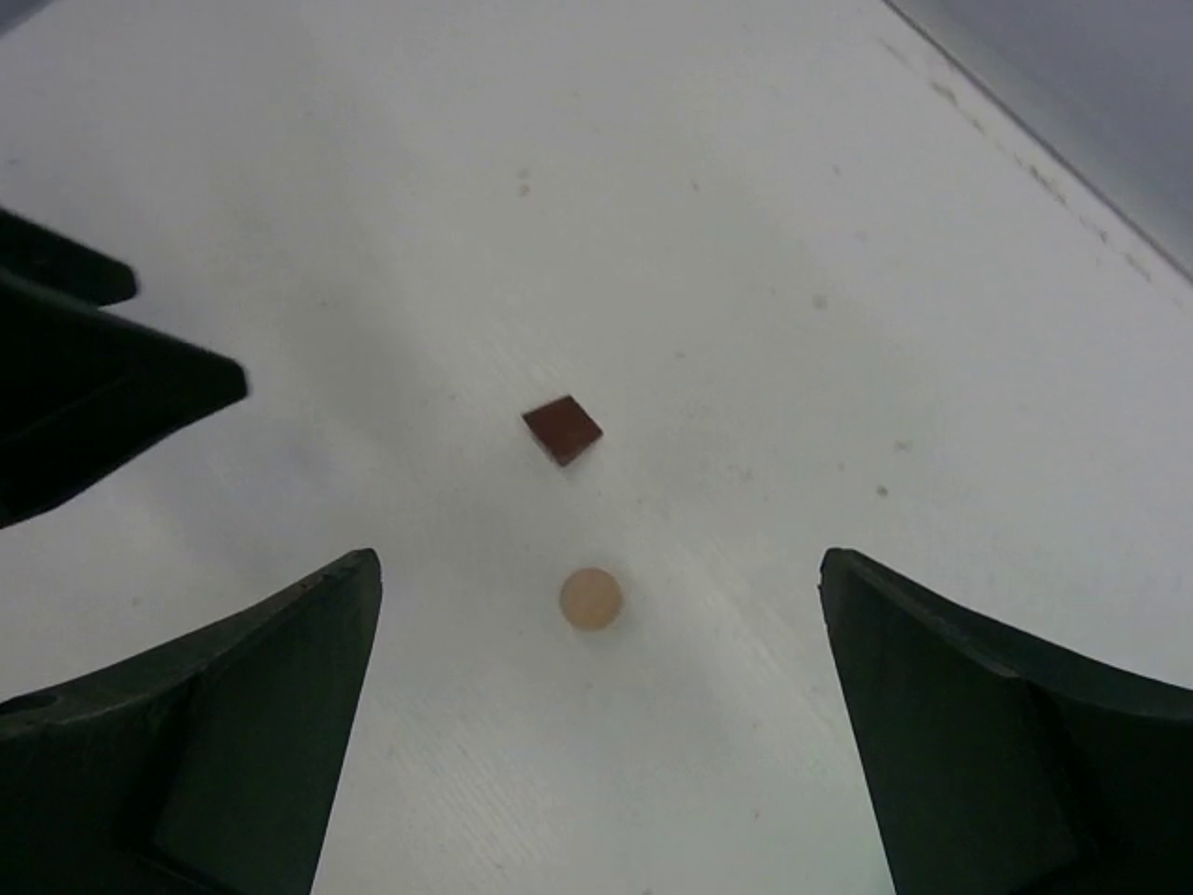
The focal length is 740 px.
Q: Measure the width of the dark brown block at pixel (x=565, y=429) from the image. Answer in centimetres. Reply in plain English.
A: The real width of the dark brown block at pixel (x=565, y=429) is roughly 3.0 cm.
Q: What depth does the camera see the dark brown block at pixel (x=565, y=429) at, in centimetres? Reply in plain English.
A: The distance from the camera to the dark brown block at pixel (x=565, y=429) is 37.8 cm.
